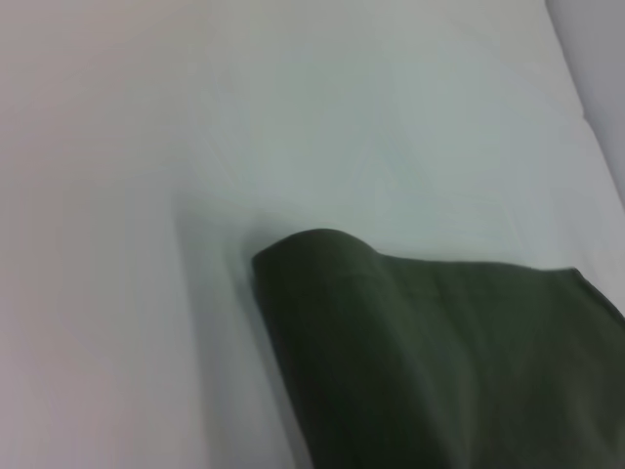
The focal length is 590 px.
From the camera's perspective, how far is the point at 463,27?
47.7cm

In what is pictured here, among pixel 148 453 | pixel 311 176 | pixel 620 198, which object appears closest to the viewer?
pixel 148 453

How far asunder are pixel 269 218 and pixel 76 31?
0.089 metres

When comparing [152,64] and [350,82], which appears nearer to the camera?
[152,64]

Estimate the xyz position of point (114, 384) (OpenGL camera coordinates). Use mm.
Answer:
(-49, -38, -154)

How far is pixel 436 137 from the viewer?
1.203ft

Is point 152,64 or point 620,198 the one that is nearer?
point 152,64

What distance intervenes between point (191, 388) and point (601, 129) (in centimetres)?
71.8

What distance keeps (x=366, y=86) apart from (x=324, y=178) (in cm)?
8.5

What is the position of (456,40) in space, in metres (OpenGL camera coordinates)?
(0.115, 0.150, -0.457)

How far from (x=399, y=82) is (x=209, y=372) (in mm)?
235

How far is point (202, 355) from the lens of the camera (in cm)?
17.9

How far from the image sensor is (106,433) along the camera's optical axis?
0.487ft

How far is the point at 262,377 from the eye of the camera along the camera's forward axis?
194mm

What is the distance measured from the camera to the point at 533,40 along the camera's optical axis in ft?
2.131

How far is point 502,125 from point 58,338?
40.6 cm

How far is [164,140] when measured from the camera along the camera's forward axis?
7.81 inches

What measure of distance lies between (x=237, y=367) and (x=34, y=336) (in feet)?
0.210

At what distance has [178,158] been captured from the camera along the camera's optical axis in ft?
0.656

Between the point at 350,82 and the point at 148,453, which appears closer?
the point at 148,453

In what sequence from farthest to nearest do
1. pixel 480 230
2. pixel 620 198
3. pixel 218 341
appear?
1. pixel 620 198
2. pixel 480 230
3. pixel 218 341

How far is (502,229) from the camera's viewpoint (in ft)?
1.312

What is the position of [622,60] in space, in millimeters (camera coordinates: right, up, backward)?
(384, 215, -726)
